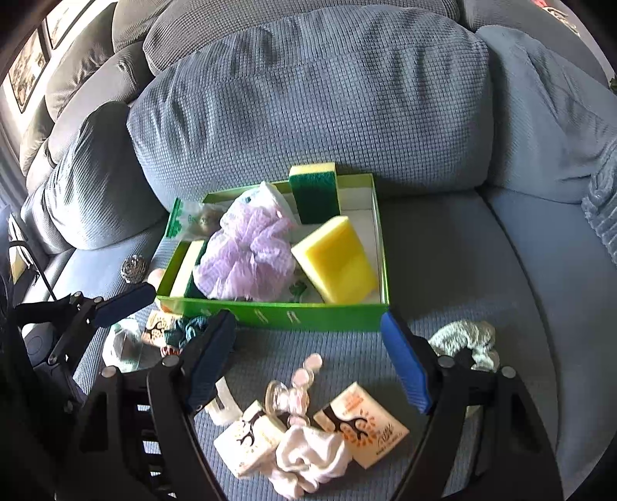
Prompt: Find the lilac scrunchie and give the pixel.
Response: 247,258

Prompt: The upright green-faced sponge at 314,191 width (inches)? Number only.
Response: 2.4

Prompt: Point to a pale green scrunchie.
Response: 467,339

